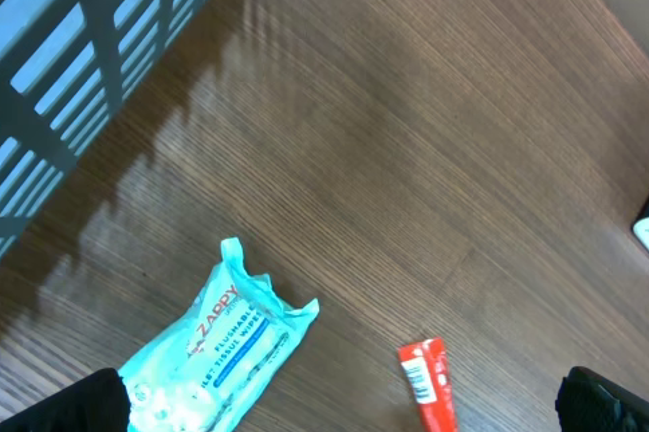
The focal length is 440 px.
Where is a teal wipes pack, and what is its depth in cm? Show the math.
Location: (197, 377)
Opposite edges: (167, 328), (259, 395)
Size in pixels = √((259 − 167)² + (395 − 328)²) = 114 px
Real size ≈ 6.8 cm
Distance from the camera = focal length × real size ÷ size in pixels = 440 × 6.8 ÷ 114 = 26.2 cm
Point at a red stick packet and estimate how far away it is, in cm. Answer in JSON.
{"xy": [423, 356], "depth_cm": 32.7}
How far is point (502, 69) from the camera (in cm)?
36.7
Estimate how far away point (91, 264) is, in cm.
25.6
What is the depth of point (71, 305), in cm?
25.2
